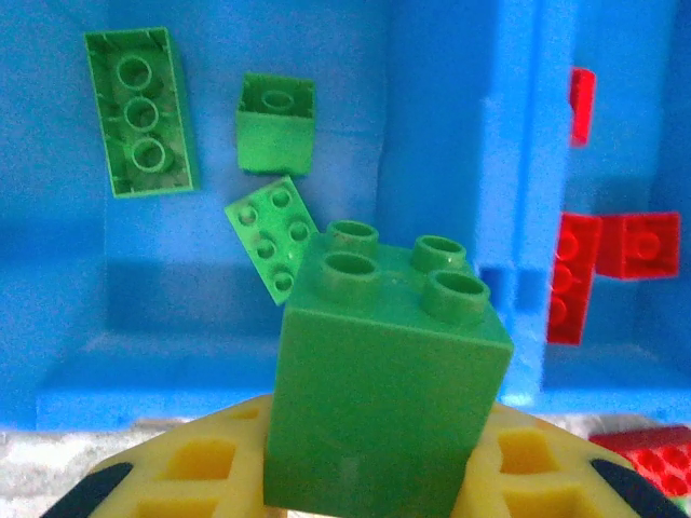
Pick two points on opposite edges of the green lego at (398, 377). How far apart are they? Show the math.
Actual span ≈ 3.2 cm
Edge pixels: (279, 358), (496, 394)
Span in pixels = √((496 - 279)² + (394 - 358)²) = 220 px
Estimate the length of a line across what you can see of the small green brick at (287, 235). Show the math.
Actual span ≈ 3.1 cm
Edge pixels: (250, 256), (313, 222)
Span in pixels = √((313 - 250)² + (256 - 222)²) = 72 px
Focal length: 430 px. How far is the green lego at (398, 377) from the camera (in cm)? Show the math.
Depth = focal length · actual span / span in pixels = 430 · 3.2 / 220 = 6.3 cm
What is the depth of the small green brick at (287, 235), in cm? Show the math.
Depth = focal length · actual span / span in pixels = 430 · 3.1 / 72 = 18.5 cm
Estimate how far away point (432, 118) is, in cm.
13.9
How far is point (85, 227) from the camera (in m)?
0.173
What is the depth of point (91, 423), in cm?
15.0
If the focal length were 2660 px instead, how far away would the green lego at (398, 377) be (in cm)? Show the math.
Depth = focal length · actual span / span in pixels = 2660 · 3.2 / 220 = 38.7 cm
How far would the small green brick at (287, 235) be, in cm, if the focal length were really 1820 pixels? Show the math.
Depth = focal length · actual span / span in pixels = 1820 · 3.1 / 72 = 78.4 cm
